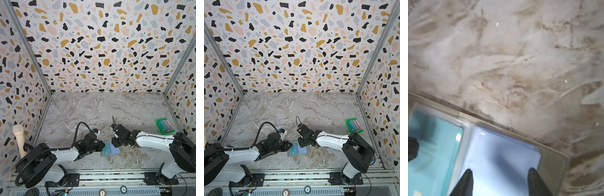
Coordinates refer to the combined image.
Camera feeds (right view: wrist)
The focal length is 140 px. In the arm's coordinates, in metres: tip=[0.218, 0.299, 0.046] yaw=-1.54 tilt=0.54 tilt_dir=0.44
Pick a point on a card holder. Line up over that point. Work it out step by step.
Card holder: at (553, 167)
Going straight down, the gripper lands at: (505, 161)
Offset right in the picture ≈ 0.040 m
Offset up in the picture ≈ -0.003 m
Picture right, in the arm's axes = (cos(yaw), sin(yaw)) = (cos(-1.54), sin(-1.54)) = (0.031, -1.000)
Picture up, in the arm's axes = (-sin(yaw), cos(yaw)) = (1.000, 0.031)
Move = offset right × picture right + offset up × picture up = 0.040 × (0.031, -1.000) + (-0.003) × (1.000, 0.031) = (-0.002, -0.040) m
New position = tip + move = (0.218, 0.299) + (-0.002, -0.040) = (0.216, 0.259) m
Length of the move = √((-0.002)² + (-0.040)²) = 0.040 m
Already lined up (within 0.02 m)? 0.040 ≥ 0.02, so no
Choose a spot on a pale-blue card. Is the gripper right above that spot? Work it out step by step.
Pale-blue card: at (502, 150)
Going straight down, the gripper lands at: (505, 161)
Offset right in the picture ≈ -0.002 m
Offset up in the picture ≈ 0.008 m
Picture right, in the arm's axes = (cos(yaw), sin(yaw)) = (cos(-1.54), sin(-1.54)) = (0.031, -1.000)
Picture up, in the arm's axes = (-sin(yaw), cos(yaw)) = (1.000, 0.031)
Move = offset right × picture right + offset up × picture up = -0.002 × (0.031, -1.000) + 0.008 × (1.000, 0.031) = (0.008, 0.002) m
New position = tip + move = (0.218, 0.299) + (0.008, 0.002) = (0.226, 0.301) m
Length of the move = √(0.008² + 0.002²) = 0.008 m
Lined up (within 0.02 m)? 0.008 < 0.02, so yes
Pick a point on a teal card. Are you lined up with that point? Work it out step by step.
Teal card: at (435, 150)
Going straight down, the gripper lands at: (505, 161)
Offset right in the picture ≈ -0.068 m
Offset up in the picture ≈ 0.004 m
Picture right, in the arm's axes = (cos(yaw), sin(yaw)) = (cos(-1.54), sin(-1.54)) = (0.031, -1.000)
Picture up, in the arm's axes = (-sin(yaw), cos(yaw)) = (1.000, 0.031)
Move = offset right × picture right + offset up × picture up = -0.068 × (0.031, -1.000) + 0.004 × (1.000, 0.031) = (0.002, 0.068) m
New position = tip + move = (0.218, 0.299) + (0.002, 0.068) = (0.220, 0.367) m
Length of the move = √(0.002² + 0.068²) = 0.068 m
Lined up (within 0.02 m)? 0.068 ≥ 0.02, so no
